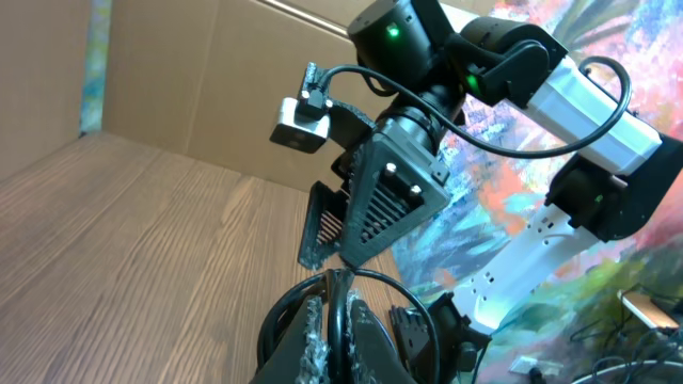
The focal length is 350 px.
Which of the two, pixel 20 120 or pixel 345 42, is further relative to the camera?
pixel 345 42

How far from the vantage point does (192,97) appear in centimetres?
85.7

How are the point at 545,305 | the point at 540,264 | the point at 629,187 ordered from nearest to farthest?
the point at 629,187
the point at 540,264
the point at 545,305

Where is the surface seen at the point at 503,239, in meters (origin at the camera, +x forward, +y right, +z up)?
(1.166, 0.542, -0.158)

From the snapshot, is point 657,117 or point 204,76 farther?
point 657,117

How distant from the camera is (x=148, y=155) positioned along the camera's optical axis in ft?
2.830

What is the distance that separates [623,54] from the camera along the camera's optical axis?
926mm

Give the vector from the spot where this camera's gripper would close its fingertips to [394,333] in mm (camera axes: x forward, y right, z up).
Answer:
(553, 98, -230)

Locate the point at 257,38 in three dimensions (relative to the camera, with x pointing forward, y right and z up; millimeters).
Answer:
(802, -197, 356)

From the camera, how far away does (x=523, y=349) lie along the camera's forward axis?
58.62 inches

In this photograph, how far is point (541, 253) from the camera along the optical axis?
0.435 metres

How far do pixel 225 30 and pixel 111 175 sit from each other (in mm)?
407

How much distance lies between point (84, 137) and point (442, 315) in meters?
0.884

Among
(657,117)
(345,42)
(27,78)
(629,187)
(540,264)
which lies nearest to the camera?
(629,187)

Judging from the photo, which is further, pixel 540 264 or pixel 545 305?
pixel 545 305

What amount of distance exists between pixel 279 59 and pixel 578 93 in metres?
0.666

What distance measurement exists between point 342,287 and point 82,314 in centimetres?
52.8

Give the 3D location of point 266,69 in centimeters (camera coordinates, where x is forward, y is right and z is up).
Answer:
(83.7, -18.4, 29.7)

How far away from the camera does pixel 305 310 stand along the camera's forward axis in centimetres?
8.3

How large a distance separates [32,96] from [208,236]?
401mm

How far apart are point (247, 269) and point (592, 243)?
21.38 inches

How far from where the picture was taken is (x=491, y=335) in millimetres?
476

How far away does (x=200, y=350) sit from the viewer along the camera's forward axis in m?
0.483

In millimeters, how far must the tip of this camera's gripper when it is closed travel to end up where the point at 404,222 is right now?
134

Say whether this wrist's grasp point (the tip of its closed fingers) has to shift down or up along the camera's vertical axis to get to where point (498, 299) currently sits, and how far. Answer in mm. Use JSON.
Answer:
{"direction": "down", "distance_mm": 109}

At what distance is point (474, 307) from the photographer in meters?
0.469

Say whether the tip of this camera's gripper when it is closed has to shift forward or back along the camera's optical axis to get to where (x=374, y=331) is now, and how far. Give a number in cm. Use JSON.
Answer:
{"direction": "back", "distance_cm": 2.3}
